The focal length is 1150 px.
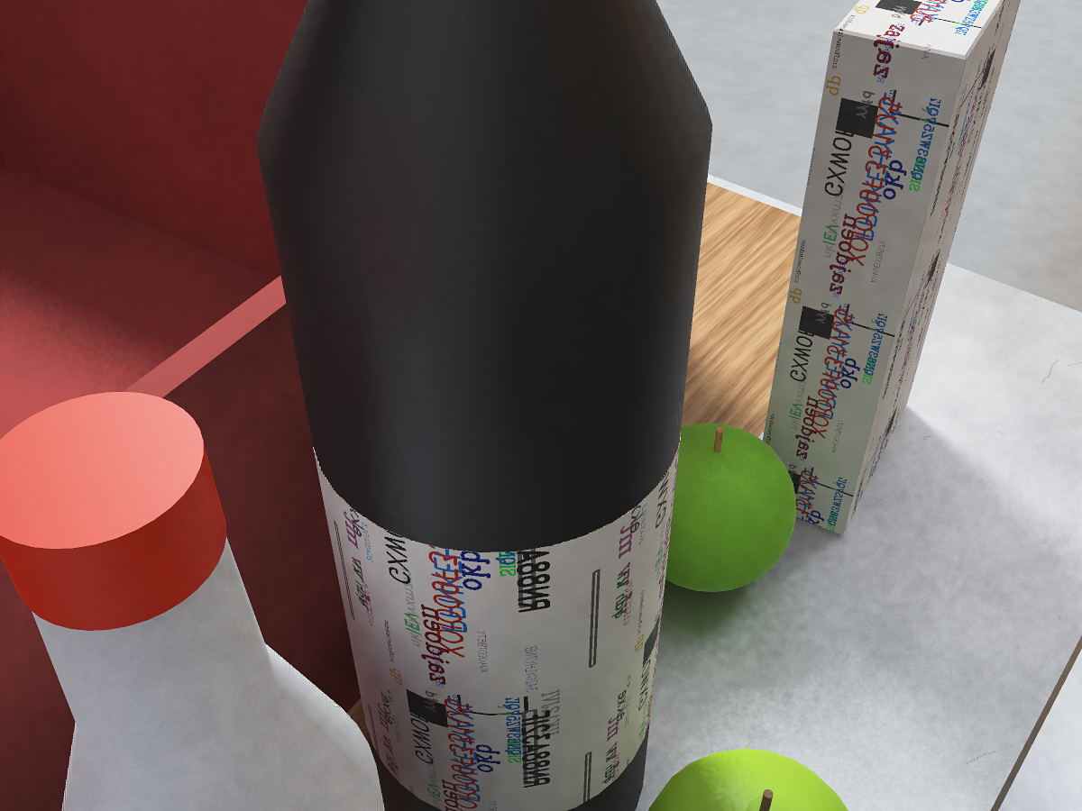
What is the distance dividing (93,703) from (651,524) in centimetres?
13.3

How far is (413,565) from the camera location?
253 millimetres

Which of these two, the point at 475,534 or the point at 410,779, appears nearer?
the point at 475,534

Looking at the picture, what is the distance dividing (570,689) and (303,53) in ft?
0.535

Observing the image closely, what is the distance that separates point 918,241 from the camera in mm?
360

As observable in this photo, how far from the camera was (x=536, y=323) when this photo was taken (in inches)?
8.06

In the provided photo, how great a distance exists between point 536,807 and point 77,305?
365 mm

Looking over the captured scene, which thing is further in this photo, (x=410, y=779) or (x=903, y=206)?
(x=903, y=206)

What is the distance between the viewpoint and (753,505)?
15.61 inches

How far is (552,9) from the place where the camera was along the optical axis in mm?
186

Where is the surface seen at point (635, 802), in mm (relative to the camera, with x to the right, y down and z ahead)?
(30, 125, 363)

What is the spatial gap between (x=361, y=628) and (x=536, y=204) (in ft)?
0.461

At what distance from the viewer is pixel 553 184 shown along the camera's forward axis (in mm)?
192

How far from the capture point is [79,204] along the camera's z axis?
62.7 centimetres

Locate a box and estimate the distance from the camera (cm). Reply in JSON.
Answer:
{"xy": [877, 233], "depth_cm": 36.5}

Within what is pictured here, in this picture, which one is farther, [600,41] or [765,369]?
[765,369]

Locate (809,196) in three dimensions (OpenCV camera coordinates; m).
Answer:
(0.086, -0.067, 0.369)

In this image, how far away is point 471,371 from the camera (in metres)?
0.211
